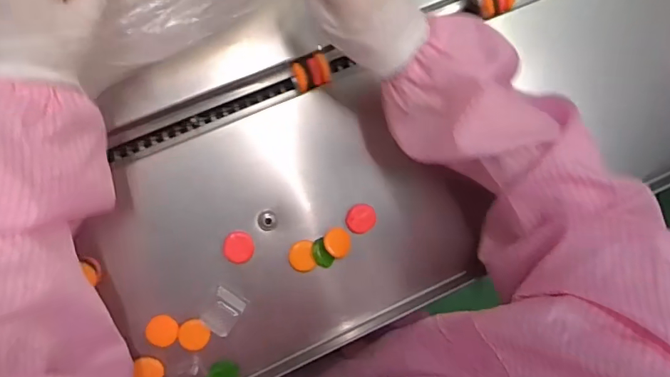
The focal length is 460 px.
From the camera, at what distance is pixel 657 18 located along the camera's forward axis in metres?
0.84

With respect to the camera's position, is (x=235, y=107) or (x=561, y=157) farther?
(x=235, y=107)

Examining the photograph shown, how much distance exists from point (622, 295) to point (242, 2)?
354mm

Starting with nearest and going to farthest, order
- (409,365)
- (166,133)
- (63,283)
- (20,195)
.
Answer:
(20,195) < (63,283) < (409,365) < (166,133)

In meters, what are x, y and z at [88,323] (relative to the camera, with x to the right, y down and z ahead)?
(-0.184, 0.100, 0.342)

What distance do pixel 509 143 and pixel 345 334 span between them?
0.25 m

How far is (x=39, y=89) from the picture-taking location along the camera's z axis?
296 millimetres

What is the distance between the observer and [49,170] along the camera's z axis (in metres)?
0.29

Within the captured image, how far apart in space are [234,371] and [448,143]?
11.36 inches

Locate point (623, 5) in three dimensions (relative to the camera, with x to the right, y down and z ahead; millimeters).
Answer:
(564, -358, 898)

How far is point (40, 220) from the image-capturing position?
11.63 inches

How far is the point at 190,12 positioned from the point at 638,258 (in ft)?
1.25

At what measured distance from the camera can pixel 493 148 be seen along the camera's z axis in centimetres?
34.6

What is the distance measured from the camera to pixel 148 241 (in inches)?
17.03

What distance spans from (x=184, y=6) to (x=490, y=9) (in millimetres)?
297

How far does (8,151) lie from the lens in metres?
0.28

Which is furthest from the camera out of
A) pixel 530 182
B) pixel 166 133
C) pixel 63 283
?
pixel 166 133

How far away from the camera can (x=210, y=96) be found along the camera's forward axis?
451 millimetres

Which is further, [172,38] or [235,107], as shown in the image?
[235,107]

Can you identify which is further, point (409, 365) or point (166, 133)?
point (166, 133)

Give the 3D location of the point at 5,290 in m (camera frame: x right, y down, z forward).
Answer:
(-0.208, 0.065, 0.290)

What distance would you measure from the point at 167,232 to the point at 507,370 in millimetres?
320

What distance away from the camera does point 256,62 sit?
1.457 ft
